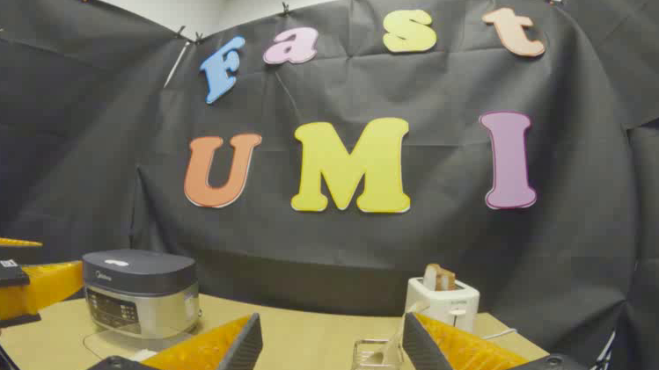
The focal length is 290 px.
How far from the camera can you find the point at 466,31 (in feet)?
2.63

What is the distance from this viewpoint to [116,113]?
1019 mm

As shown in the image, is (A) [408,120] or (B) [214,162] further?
(B) [214,162]

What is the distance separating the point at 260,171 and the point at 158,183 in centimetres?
48.4

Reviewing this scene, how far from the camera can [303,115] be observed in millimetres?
944

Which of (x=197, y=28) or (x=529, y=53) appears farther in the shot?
(x=197, y=28)

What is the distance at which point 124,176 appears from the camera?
1.06 m

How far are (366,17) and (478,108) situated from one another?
62.1cm

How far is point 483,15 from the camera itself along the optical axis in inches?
31.05

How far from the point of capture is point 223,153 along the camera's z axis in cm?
101.9

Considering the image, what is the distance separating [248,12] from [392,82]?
1.21 m

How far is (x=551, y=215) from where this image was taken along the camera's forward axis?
616 millimetres

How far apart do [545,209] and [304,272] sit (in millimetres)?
715

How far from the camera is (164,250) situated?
0.99 meters

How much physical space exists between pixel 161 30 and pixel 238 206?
1279 millimetres

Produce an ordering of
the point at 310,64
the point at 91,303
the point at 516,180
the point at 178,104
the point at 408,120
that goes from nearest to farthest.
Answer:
the point at 91,303
the point at 516,180
the point at 408,120
the point at 310,64
the point at 178,104

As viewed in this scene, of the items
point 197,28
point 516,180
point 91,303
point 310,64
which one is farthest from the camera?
point 197,28

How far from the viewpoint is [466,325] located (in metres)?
0.45

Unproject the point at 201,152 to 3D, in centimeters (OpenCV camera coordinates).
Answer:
(-49.4, -15.4, 104.4)

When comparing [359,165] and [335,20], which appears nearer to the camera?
[359,165]

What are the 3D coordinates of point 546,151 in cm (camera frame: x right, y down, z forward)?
(60.4, -12.5, 64.2)

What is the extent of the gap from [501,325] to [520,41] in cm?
100.1

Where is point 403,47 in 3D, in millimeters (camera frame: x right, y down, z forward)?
(253, -546, 884)
